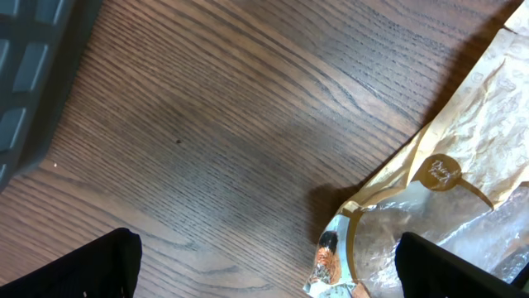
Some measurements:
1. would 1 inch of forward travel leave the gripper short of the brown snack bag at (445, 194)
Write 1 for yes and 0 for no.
1
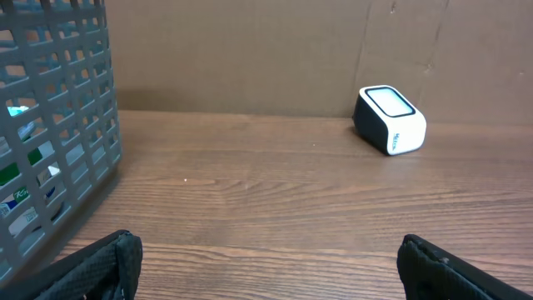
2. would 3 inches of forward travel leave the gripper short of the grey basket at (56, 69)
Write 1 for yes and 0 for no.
1
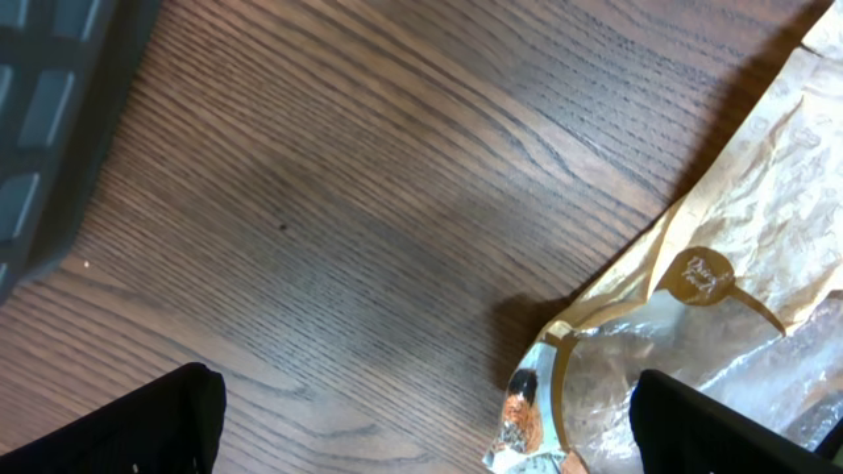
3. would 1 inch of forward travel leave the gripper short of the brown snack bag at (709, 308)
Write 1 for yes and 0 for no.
1
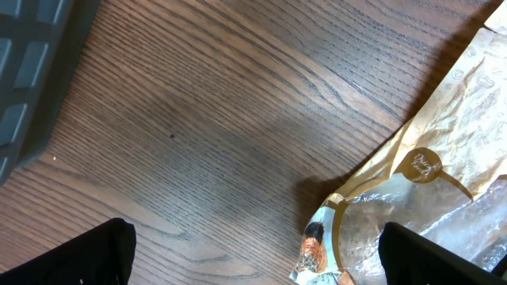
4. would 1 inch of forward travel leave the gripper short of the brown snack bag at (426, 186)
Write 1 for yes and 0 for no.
1
